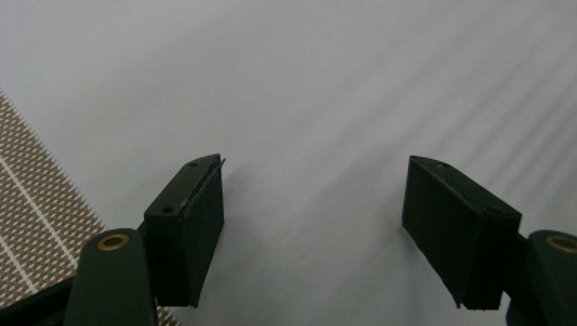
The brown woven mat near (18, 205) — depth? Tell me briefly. Roughly 105 mm.
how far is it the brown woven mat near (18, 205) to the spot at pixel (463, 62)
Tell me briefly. Straight line: 176 mm.
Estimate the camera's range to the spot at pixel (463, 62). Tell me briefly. 136 mm, roughly.
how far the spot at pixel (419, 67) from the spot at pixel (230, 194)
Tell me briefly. Looks like 93 mm.
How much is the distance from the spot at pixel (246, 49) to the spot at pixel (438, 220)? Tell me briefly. Best guess: 97 mm.
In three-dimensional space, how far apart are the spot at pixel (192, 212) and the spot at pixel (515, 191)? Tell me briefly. Approximately 115 mm.
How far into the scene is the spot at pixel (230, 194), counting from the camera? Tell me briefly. Estimated at 112 mm.
